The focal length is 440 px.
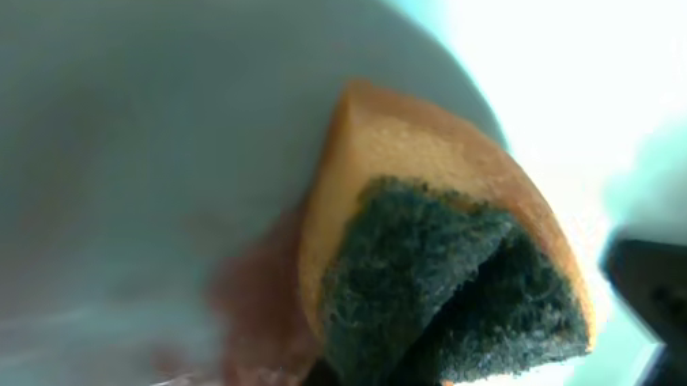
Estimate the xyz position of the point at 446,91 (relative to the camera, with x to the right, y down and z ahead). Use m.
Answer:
(0.020, -0.019, 0.083)

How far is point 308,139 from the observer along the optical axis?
0.264ft

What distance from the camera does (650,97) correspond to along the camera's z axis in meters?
0.106

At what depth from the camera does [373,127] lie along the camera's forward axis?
0.248 ft

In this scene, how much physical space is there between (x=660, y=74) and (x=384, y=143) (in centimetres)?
8.0

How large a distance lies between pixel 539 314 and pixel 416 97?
0.150 feet

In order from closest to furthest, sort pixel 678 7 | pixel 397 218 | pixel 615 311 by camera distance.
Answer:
pixel 397 218
pixel 678 7
pixel 615 311

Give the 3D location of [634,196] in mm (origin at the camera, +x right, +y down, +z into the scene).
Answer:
(83, 1, 120)

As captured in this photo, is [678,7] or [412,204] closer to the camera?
[412,204]

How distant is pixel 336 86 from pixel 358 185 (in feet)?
0.063

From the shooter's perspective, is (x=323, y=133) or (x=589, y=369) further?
(x=589, y=369)

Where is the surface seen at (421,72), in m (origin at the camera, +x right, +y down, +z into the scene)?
(0.014, -0.022, 0.080)

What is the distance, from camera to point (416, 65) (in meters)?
0.079

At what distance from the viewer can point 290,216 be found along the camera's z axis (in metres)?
0.084

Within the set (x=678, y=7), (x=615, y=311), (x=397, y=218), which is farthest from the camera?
(x=615, y=311)

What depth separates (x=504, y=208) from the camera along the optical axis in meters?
0.075

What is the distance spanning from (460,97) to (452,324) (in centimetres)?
4.3

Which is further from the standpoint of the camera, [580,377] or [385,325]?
[580,377]

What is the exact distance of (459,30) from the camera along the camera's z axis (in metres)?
0.078

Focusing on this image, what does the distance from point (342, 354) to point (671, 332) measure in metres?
0.095

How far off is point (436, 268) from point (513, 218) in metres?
0.017

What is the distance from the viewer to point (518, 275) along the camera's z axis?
0.076m

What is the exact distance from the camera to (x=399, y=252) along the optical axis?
0.070m
